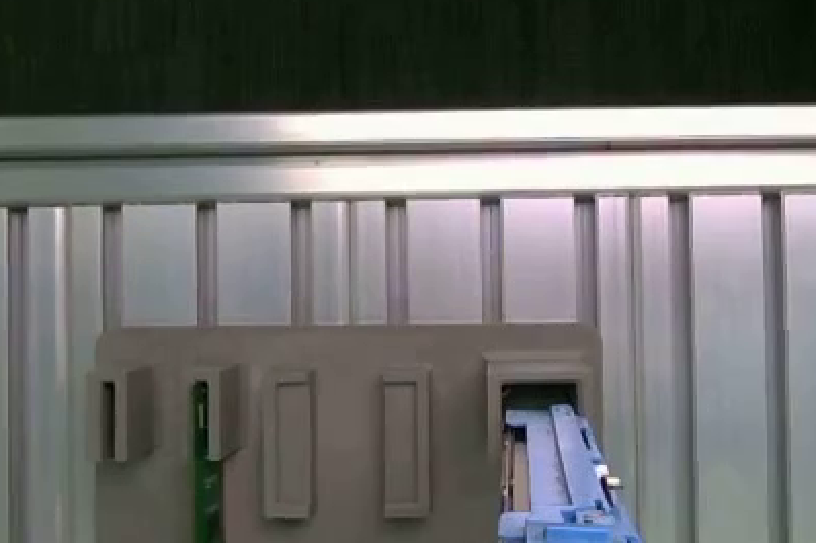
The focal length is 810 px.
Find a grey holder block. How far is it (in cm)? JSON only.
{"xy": [402, 384], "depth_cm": 32.2}
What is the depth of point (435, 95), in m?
1.14
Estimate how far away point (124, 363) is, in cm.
32.0
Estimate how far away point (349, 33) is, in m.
1.13
